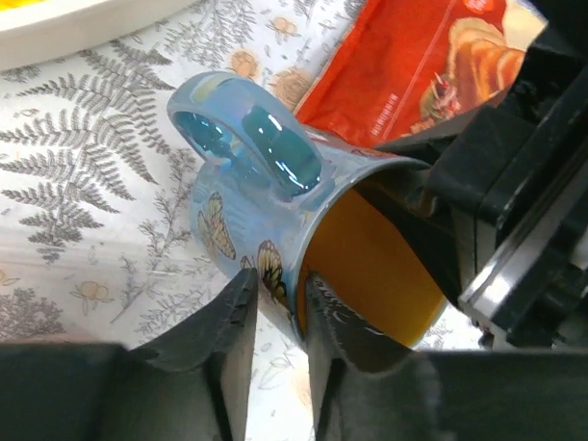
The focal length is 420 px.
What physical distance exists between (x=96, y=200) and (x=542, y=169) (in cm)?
25.1

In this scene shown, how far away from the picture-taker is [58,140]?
26.0cm

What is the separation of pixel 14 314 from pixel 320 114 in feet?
0.764

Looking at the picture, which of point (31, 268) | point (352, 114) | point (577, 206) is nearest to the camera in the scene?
point (577, 206)

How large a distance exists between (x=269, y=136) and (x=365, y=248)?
82mm

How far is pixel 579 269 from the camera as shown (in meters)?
0.083

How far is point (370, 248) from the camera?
19.0 centimetres

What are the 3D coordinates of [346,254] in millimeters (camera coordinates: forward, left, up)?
(191, -24, -16)

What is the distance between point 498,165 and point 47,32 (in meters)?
0.230

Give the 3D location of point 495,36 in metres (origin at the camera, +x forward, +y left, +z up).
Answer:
(0.319, -0.153, 0.141)

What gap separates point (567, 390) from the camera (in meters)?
0.032

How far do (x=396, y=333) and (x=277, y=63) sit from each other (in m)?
0.214

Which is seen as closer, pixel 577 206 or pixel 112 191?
pixel 577 206

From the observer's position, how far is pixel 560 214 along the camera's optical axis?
79 mm

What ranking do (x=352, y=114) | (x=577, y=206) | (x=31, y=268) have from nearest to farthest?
(x=577, y=206) < (x=31, y=268) < (x=352, y=114)

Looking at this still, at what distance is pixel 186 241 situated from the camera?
27.0 cm

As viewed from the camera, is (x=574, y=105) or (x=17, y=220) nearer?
(x=574, y=105)

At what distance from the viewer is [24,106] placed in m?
0.258

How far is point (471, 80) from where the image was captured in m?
0.305

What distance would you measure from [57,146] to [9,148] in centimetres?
2.8

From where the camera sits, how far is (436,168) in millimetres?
86

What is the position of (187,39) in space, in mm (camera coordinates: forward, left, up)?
(289, 75, 126)

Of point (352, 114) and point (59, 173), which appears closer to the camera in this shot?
point (59, 173)
